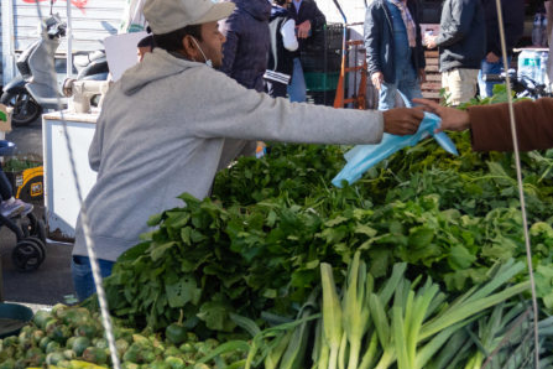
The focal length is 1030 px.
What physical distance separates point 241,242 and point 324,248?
0.25m

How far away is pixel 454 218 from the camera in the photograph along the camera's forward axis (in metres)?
3.27

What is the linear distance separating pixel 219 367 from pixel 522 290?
0.87 meters

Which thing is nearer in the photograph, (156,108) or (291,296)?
(291,296)

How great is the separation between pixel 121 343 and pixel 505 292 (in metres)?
1.10

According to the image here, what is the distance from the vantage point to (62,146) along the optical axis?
7799 mm

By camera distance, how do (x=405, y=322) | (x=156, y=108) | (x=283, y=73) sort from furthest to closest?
(x=283, y=73), (x=156, y=108), (x=405, y=322)

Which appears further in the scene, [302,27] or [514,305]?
[302,27]

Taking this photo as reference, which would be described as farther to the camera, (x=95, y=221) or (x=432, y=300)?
(x=95, y=221)

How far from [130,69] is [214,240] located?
99 cm

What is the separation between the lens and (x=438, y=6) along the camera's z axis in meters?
12.9

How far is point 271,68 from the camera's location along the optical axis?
11.1 metres

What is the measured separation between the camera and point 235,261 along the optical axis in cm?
317

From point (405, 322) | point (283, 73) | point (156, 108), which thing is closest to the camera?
point (405, 322)

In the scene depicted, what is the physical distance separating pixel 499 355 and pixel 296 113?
1.32 meters

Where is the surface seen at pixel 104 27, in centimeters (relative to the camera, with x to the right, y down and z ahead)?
(-255, -233, 1556)

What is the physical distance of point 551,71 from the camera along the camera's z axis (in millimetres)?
12182

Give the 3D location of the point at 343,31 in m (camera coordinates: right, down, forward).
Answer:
(0.85, -1.94, 12.99)

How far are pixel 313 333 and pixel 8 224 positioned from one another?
5071mm

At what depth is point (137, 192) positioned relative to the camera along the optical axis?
148 inches

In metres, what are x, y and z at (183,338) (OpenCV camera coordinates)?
(-0.28, 0.47, 3.12)

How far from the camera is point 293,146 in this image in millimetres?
4556

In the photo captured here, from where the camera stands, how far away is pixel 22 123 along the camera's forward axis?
14304 millimetres
